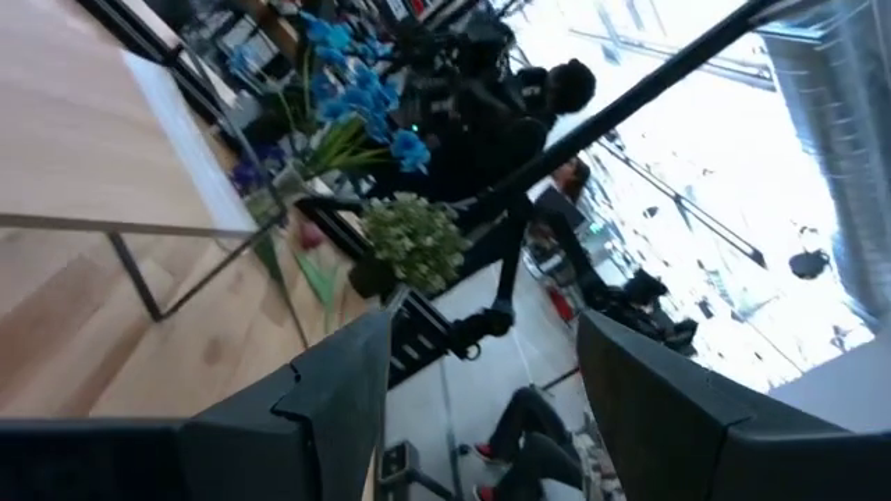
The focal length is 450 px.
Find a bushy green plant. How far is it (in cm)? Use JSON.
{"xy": [412, 234], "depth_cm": 75.7}
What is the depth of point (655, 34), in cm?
404.5
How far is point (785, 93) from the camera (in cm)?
250.4
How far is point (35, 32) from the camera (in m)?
0.32
